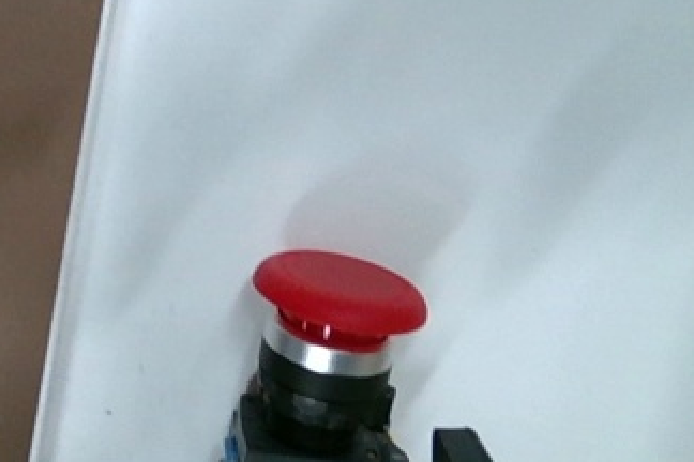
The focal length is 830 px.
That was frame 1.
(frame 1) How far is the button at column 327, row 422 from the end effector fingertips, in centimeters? Something like 3.1 centimeters.
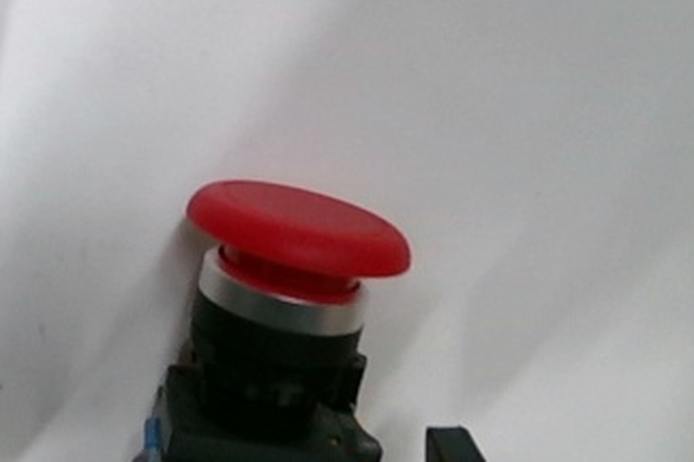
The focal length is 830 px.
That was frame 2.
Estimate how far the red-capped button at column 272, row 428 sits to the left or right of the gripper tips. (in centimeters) About 1.6 centimeters to the right, I think.
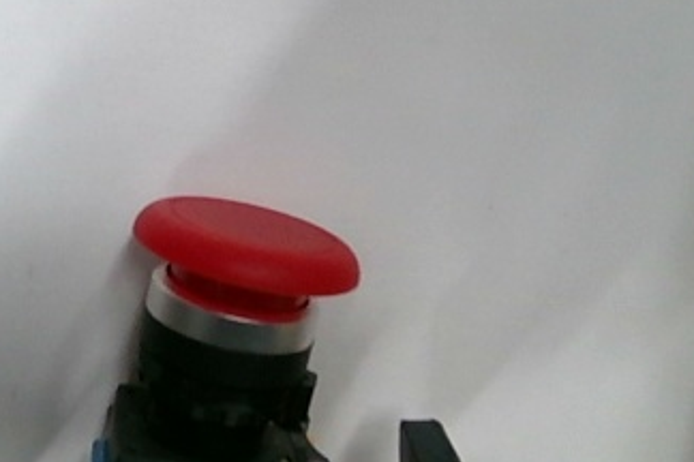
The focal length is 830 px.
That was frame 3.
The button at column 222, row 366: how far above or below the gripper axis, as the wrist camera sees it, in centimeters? Roughly 2.9 centimeters up.
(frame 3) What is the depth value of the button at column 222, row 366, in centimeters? It's about 12.9 centimeters away.
